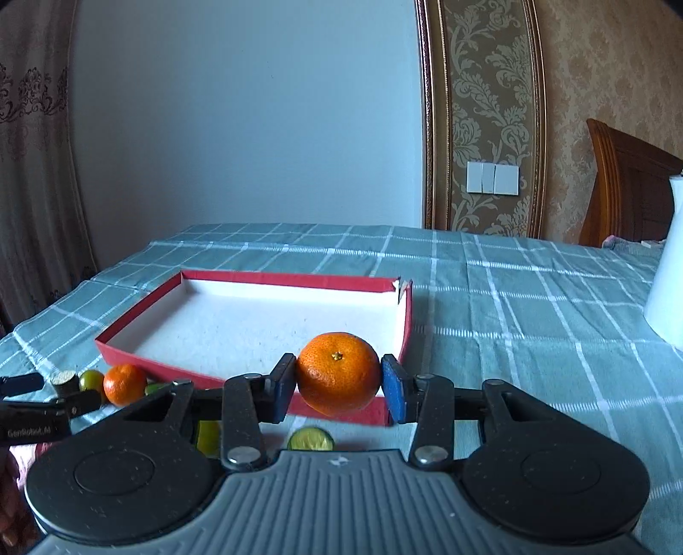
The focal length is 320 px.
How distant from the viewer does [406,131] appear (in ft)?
2.69

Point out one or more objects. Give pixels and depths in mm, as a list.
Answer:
- red box [256,278]: 416 mm

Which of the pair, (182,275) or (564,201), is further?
(564,201)

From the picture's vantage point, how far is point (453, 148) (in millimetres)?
780

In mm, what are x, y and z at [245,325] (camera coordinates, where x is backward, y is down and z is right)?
(-356, 47, -107)

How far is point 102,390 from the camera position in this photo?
0.755 ft

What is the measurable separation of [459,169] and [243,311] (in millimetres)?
713

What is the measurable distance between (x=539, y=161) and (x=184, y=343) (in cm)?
100.6

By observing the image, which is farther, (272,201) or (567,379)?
(272,201)

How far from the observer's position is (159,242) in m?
0.70

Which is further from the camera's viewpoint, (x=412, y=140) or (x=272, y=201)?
(x=272, y=201)

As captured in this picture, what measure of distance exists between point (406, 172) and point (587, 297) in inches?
25.08

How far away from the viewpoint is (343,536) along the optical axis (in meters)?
0.04

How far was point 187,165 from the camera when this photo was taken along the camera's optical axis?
35.27 inches

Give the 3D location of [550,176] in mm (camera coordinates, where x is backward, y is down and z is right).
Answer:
(-841, -358, 700)

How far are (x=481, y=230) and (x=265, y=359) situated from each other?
31.32 inches

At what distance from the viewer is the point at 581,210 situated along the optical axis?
2.883ft

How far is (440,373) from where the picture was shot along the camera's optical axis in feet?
0.90
